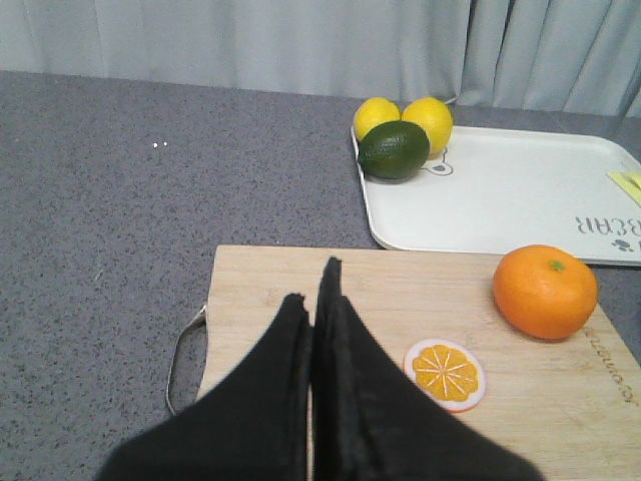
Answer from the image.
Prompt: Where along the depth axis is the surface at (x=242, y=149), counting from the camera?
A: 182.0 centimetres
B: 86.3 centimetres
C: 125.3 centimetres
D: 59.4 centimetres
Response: D: 59.4 centimetres

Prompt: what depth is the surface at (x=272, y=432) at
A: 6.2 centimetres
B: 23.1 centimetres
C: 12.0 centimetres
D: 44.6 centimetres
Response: A: 6.2 centimetres

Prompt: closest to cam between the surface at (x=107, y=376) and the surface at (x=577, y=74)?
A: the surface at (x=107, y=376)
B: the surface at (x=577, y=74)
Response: A: the surface at (x=107, y=376)

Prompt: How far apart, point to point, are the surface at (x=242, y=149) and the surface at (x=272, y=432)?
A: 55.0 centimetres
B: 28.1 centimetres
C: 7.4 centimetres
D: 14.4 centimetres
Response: A: 55.0 centimetres

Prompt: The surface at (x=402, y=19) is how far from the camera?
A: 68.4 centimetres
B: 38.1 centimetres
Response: A: 68.4 centimetres

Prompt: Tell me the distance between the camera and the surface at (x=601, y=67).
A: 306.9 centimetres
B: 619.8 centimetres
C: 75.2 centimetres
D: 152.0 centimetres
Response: C: 75.2 centimetres

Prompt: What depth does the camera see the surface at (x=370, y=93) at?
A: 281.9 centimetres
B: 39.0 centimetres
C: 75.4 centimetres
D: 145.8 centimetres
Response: C: 75.4 centimetres

